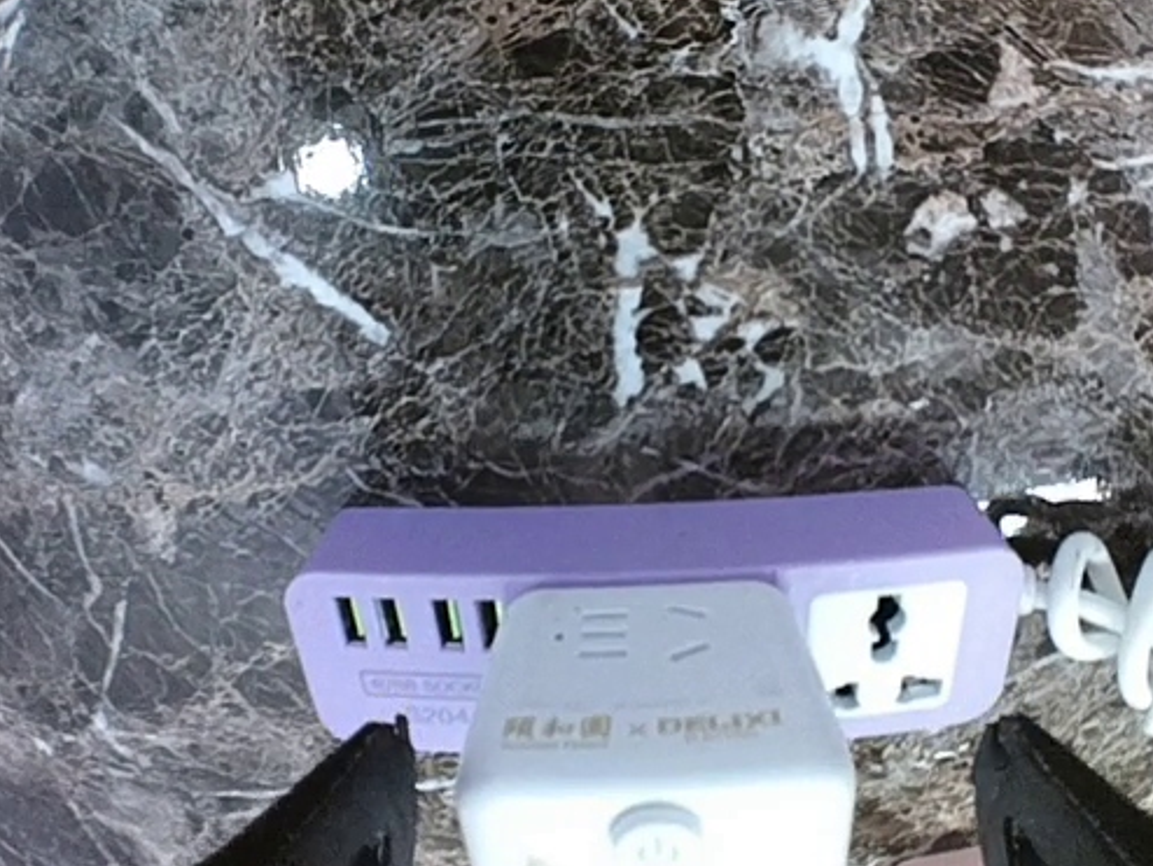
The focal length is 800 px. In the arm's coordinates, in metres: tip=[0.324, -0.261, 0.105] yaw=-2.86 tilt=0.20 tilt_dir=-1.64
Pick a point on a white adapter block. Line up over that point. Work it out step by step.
White adapter block: at (654, 741)
Going straight down, the gripper lands at: (699, 726)
Offset right in the image ≈ -0.007 m
Offset up in the image ≈ -0.001 m
Image right, in the arm's axes = (cos(yaw), sin(yaw)) = (cos(-2.86), sin(-2.86)) = (-0.961, -0.278)
Image up, in the arm's axes = (-sin(yaw), cos(yaw)) = (0.278, -0.961)
Move = offset right * image right + offset up * image up = -0.007 * (-0.961, -0.278) + (-0.001) * (0.278, -0.961) = (0.006, 0.003) m
Target = tip + move = (0.324, -0.261) + (0.006, 0.003) = (0.330, -0.258) m
Distance to move = sqrt(0.006^2 + 0.003^2) = 0.007 m
Lined up before the move (within 0.02 m)? 0.007 < 0.02, so yes
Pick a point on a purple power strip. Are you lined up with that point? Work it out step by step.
Purple power strip: at (395, 601)
Going straight down, the gripper lands at: (699, 726)
Offset right in the image ≈ -0.059 m
Offset up in the image ≈ -0.010 m (as if seen from straight overhead; perspective puts the point's pixel above the landing spot)
Image right, in the arm's axes = (cos(yaw), sin(yaw)) = (cos(-2.86), sin(-2.86)) = (-0.961, -0.278)
Image up, in the arm's axes = (-sin(yaw), cos(yaw)) = (0.278, -0.961)
Move = offset right * image right + offset up * image up = -0.059 * (-0.961, -0.278) + (-0.010) * (0.278, -0.961) = (0.054, 0.026) m
Target = tip + move = (0.324, -0.261) + (0.054, 0.026) = (0.378, -0.235) m
Distance to move = sqrt(0.054^2 + 0.026^2) = 0.060 m
Lined up (within 0.02 m)? 0.060 >= 0.02, so no
